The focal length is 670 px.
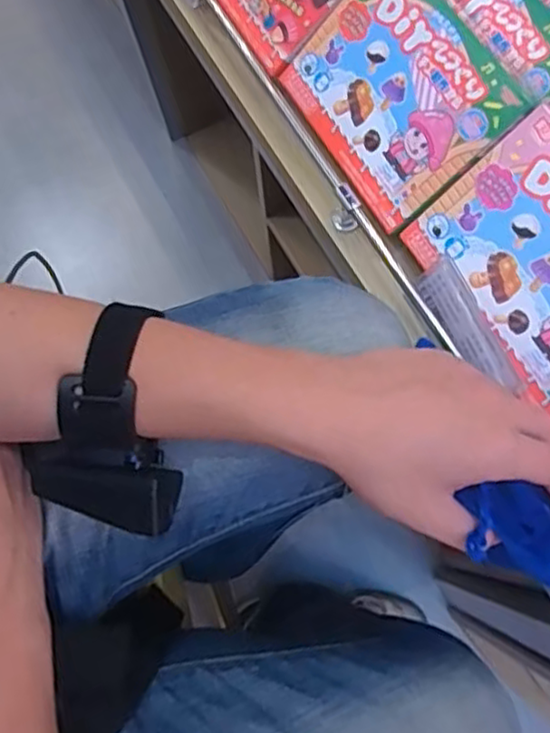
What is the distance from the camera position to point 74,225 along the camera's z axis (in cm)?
125.2

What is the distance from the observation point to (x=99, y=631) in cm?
44.2

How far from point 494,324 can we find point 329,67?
21.3cm

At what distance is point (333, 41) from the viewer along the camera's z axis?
443mm

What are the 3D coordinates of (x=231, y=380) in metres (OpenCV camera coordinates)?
(-0.020, 0.002, 0.331)

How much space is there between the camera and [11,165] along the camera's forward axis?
1303 millimetres

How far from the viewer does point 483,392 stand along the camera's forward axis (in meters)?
0.35

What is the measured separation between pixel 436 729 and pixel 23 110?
1.29 metres

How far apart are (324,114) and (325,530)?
0.72 meters

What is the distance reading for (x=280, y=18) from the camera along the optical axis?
0.47 meters

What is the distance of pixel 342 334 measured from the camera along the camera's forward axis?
1.251ft

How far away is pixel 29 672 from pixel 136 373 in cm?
15.5

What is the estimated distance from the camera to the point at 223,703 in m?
0.47

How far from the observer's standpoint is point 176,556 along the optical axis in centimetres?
44.9

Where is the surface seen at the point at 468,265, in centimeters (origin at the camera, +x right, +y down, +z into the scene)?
(12.5, -6.9, 42.3)

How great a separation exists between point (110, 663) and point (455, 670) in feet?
0.76

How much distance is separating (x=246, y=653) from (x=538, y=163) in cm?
37.7

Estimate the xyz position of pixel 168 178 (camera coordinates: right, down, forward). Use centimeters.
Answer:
(-19.7, -36.3, 122.2)
